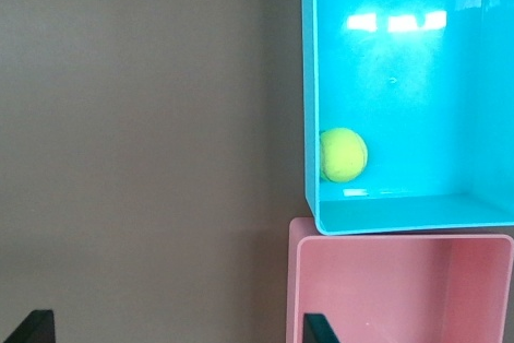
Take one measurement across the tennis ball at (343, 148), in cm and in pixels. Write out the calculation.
Real size: about 6.3 cm
Opposite edges: (343, 128), (344, 181)
Size in pixels = sqrt((344 - 343)^2 + (181 - 128)^2) = 53 px
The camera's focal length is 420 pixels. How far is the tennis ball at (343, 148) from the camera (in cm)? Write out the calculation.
Distance = focal length * real size / size in pixels = 420 * 6.3 / 53 = 49.9 cm
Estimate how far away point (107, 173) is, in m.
0.55
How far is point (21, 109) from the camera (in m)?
0.53
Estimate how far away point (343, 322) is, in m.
0.58
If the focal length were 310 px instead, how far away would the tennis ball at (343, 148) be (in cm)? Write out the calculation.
Distance = focal length * real size / size in pixels = 310 * 6.3 / 53 = 36.8 cm
